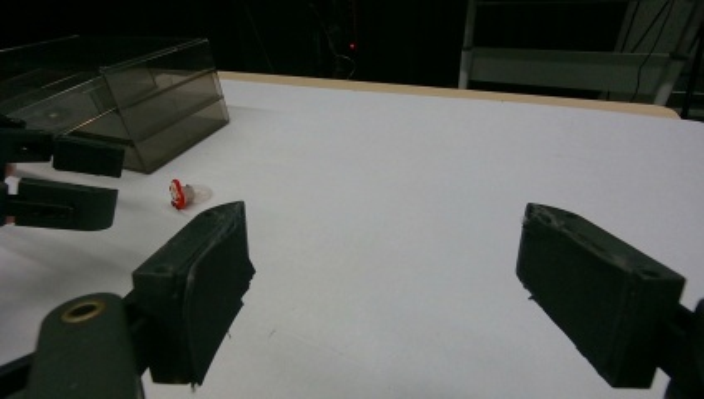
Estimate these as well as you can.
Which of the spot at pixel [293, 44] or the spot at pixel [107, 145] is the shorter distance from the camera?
the spot at pixel [107, 145]
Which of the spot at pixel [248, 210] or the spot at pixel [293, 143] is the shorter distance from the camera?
the spot at pixel [248, 210]
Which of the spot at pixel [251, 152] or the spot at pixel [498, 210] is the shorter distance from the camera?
the spot at pixel [498, 210]
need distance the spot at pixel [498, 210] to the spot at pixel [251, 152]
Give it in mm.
255 millimetres
